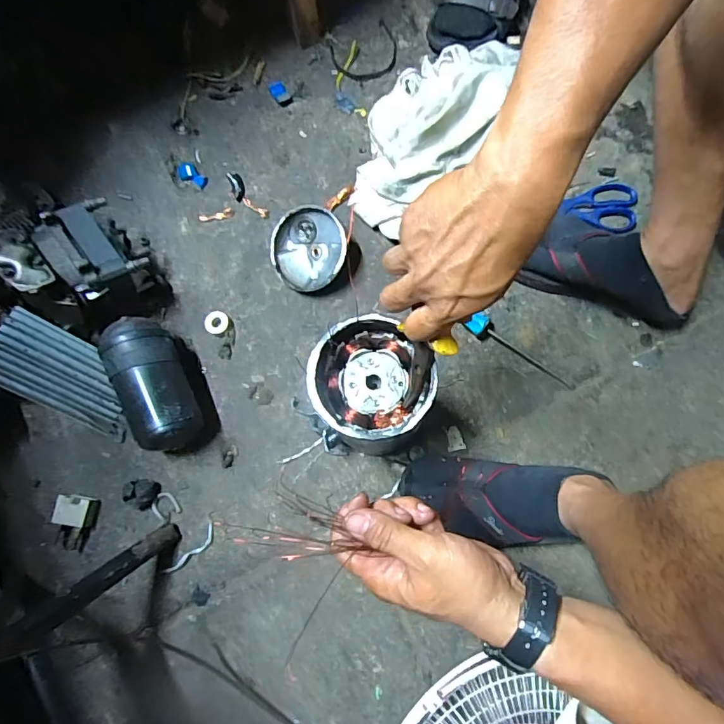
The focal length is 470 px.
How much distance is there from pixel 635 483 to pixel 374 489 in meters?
0.338

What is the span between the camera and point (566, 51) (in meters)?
0.249

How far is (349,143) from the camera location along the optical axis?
718 mm

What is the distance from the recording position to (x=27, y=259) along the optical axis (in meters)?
0.544

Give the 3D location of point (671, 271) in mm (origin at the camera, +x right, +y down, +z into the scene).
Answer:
(360, -104, 525)

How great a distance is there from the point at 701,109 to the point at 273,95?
56.0 cm

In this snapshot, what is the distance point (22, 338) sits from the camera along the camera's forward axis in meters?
0.592

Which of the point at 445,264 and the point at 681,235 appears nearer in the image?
the point at 445,264

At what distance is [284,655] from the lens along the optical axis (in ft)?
1.818

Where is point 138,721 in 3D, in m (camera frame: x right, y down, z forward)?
(-0.263, 0.427, 0.546)

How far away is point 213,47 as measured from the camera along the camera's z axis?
815 mm

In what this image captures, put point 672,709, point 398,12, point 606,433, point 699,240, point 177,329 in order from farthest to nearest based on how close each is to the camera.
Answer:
point 398,12 > point 177,329 > point 606,433 > point 699,240 > point 672,709

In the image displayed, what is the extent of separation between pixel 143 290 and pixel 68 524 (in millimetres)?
307

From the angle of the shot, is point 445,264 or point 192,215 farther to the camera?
point 192,215

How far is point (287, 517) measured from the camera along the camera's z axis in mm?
598

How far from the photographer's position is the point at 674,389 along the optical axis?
59.7 cm

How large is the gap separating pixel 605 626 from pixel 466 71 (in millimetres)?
645

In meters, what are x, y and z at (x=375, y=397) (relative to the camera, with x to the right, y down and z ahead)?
(0.014, 0.035, 0.444)

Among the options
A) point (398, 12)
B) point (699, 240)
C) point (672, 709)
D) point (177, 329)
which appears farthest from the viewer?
point (398, 12)

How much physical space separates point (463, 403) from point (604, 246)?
262 mm

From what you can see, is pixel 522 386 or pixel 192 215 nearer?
pixel 522 386

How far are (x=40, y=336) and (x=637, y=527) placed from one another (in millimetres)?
659

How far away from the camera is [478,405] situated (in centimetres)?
61.1
